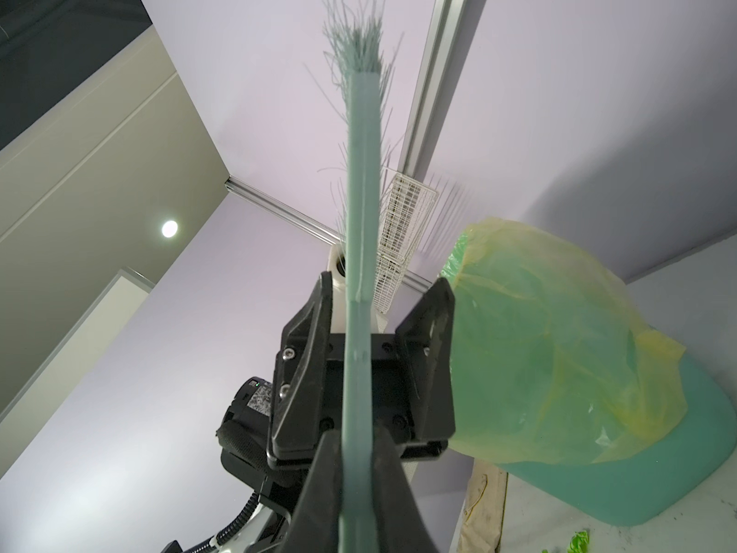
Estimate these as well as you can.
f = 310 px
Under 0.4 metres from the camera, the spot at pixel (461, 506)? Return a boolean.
False
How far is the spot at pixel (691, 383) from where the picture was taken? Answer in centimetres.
28.4 centimetres.
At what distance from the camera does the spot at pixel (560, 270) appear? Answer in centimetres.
27.8 centimetres.
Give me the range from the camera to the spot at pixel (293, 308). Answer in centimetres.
84.4 centimetres.
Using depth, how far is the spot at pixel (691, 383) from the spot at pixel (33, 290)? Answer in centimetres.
231.9 centimetres.
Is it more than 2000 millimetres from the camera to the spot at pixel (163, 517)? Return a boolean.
False
